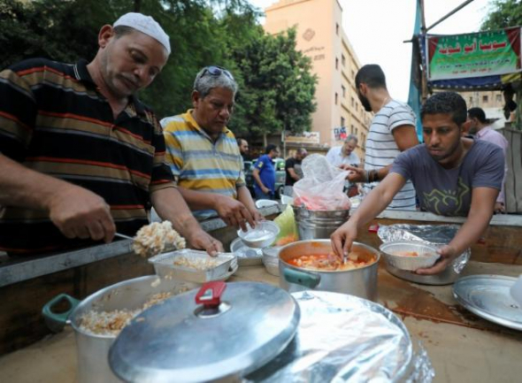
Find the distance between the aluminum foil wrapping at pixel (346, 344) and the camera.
617 mm
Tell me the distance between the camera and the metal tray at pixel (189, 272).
931 mm
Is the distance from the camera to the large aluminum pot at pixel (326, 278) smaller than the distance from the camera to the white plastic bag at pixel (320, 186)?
yes
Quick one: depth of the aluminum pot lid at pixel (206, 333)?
545 mm
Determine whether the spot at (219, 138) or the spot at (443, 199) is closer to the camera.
the spot at (443, 199)
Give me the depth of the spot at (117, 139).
1128 mm
